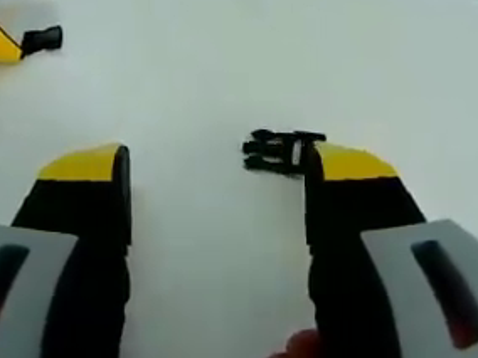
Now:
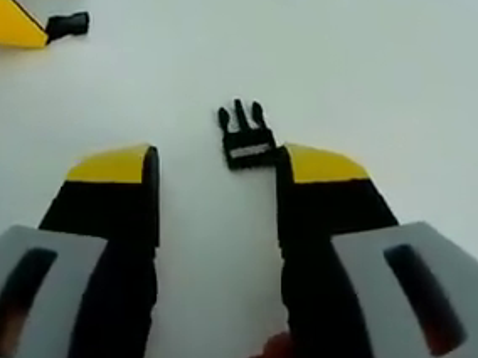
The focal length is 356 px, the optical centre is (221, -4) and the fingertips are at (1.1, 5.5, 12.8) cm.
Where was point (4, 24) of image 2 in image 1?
out of view
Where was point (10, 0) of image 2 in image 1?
out of view
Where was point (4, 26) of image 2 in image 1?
out of view
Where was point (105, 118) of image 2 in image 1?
[80, 127]
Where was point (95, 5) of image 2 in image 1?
[68, 17]
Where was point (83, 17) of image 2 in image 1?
[57, 31]
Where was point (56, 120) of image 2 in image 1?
[33, 130]
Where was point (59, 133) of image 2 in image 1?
[38, 142]
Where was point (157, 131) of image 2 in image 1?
[131, 137]
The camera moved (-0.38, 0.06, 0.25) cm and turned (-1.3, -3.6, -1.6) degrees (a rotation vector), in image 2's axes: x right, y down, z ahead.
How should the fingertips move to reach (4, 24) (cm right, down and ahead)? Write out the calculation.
In image 1: out of view, so can't triangulate
Estimated depth ≈ 18.4 cm
Right of the camera ≈ -13.0 cm
Down from the camera ≈ 1.7 cm
Offset = (right, down, depth) − fingertips = (-13.0, 1.7, 18.4) − (1.1, 5.5, 12.8) = (-14.1, -3.8, 5.6) cm
Between the fingers? no
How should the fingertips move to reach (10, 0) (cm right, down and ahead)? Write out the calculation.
In image 1: out of view, so can't triangulate
Estimated depth ≈ 18.5 cm
Right of the camera ≈ -12.5 cm
Down from the camera ≈ 0.3 cm
Offset = (right, down, depth) − fingertips = (-12.5, 0.3, 18.5) − (1.1, 5.5, 12.8) = (-13.6, -5.2, 5.7) cm
Between the fingers? no
